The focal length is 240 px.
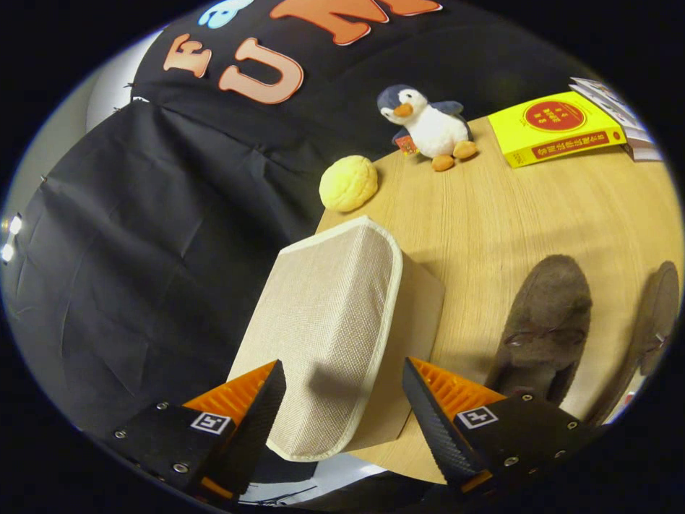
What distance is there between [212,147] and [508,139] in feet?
3.476

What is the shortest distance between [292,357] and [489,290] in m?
0.244

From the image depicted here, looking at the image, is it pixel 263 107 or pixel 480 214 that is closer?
pixel 480 214

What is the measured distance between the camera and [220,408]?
0.240ft

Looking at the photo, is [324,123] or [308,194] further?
[308,194]

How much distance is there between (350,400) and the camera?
0.477ft

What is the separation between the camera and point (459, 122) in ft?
1.146

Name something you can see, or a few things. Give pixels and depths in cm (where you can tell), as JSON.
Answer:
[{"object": "plush penguin", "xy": [428, 126], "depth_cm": 37.1}, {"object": "round yellow bun", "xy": [348, 183], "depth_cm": 53.5}, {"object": "wooden table", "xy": [524, 215], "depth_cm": 25.5}, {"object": "brown fuzzy shoe", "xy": [546, 323]}, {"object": "yellow book", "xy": [553, 128]}, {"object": "box", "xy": [336, 323], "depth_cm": 17.0}]

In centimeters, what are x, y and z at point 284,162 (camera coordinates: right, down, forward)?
(-25.5, -48.2, 95.1)

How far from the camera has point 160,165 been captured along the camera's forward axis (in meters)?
0.708

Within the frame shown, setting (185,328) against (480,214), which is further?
(185,328)

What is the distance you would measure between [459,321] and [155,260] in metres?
0.917

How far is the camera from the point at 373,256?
0.677 feet

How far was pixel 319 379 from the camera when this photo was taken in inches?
5.85

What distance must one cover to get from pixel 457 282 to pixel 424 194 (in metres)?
0.235

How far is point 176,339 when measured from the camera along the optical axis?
639 millimetres

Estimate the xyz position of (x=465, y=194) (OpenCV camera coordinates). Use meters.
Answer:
(0.211, -0.125, 0.357)

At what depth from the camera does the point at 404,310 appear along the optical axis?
0.731 ft
